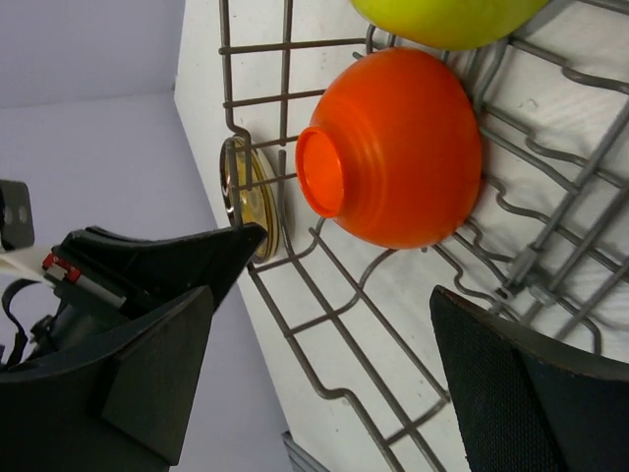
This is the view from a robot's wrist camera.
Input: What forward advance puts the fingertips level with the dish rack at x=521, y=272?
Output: About 25 millimetres.
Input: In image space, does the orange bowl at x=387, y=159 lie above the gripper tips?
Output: Yes.
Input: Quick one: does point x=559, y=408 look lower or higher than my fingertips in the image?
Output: Lower.
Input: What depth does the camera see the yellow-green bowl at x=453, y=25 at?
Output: About 142 millimetres.
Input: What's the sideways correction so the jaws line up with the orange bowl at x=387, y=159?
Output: Right 31 millimetres.
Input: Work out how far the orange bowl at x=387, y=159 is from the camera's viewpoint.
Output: About 173 millimetres.
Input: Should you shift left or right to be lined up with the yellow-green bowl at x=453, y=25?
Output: Right.
